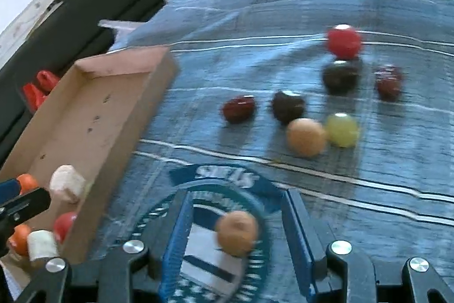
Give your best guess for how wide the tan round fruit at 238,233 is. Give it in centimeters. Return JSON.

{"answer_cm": 2.5}

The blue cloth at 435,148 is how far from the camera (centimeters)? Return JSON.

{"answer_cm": 14.5}

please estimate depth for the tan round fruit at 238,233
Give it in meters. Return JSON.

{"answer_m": 0.146}

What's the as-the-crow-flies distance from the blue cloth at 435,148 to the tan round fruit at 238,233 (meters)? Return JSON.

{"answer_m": 0.142}

